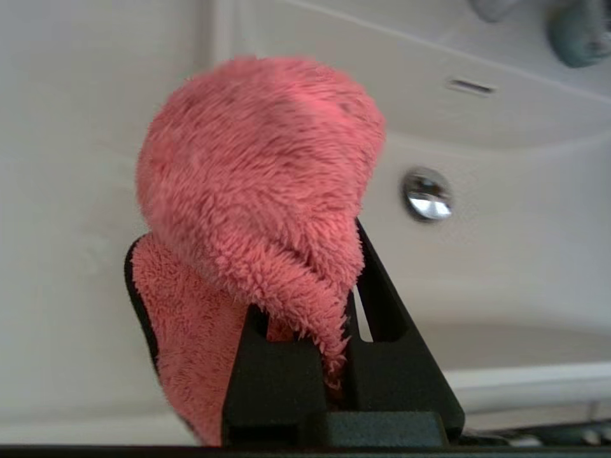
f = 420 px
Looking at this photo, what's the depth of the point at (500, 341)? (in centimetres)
About 44.4 centimetres from the camera.
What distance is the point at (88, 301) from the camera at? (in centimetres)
I'd say 29.3 centimetres.
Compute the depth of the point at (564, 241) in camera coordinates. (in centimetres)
I'd estimate 58.1 centimetres.
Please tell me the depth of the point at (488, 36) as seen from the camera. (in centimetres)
Roughly 47.0 centimetres.
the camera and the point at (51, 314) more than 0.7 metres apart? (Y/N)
N
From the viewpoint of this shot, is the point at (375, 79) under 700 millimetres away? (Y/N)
Y
